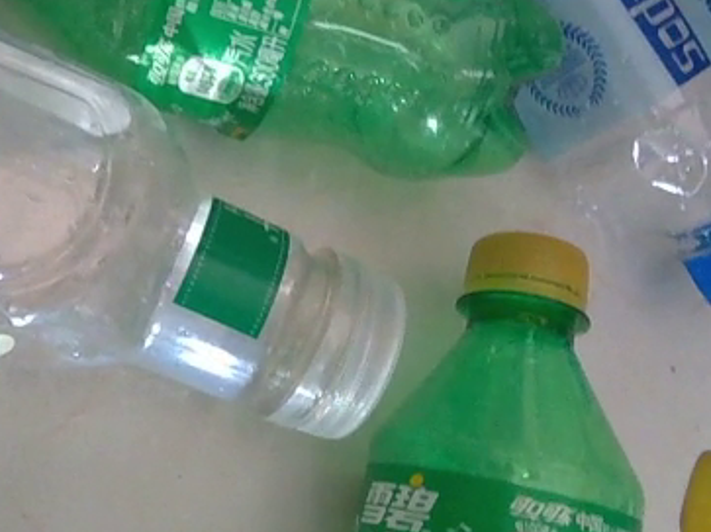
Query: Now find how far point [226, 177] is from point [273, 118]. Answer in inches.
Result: 1.4
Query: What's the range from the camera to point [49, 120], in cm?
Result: 13.5
